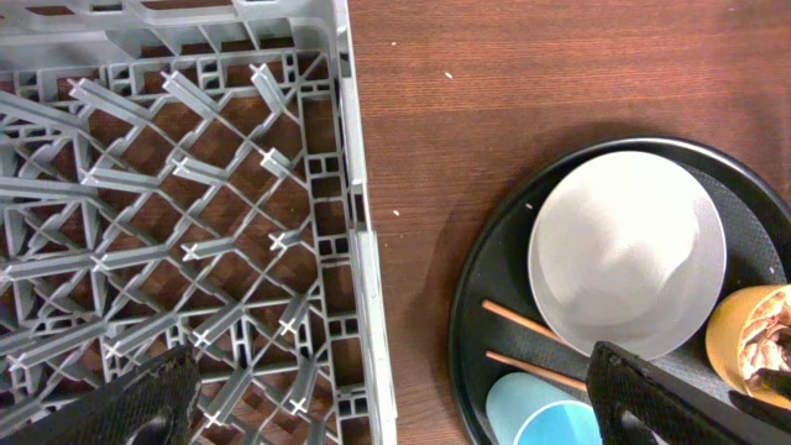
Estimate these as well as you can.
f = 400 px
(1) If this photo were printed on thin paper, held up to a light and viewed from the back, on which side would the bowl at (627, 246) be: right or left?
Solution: left
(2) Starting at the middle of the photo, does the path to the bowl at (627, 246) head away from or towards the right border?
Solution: towards
